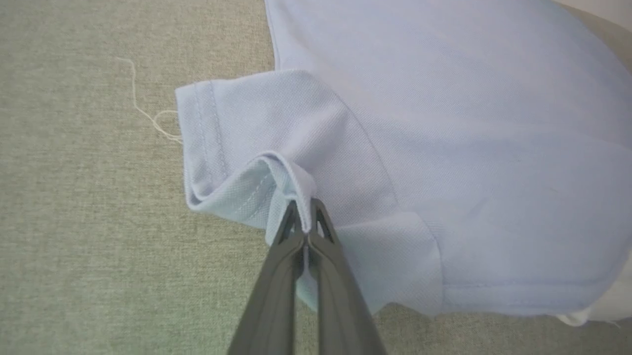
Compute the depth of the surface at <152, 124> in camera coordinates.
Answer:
128 millimeters or so.
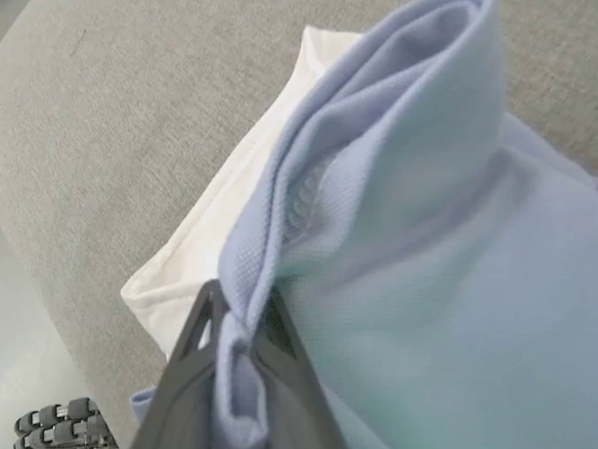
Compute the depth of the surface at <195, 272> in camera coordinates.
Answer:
189 millimeters or so.
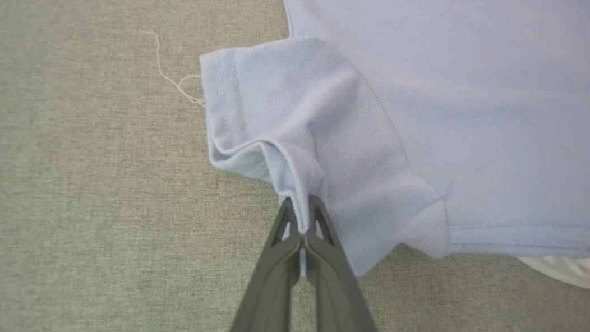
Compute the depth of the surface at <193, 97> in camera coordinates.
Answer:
160 millimeters or so.
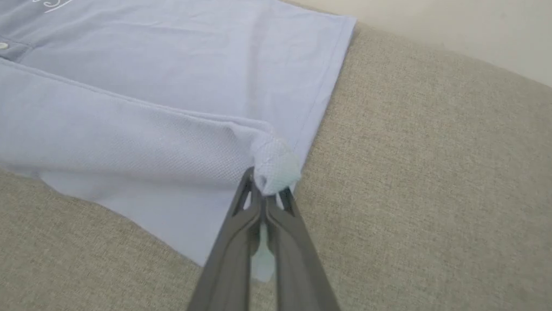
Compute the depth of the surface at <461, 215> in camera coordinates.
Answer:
208 millimeters or so.
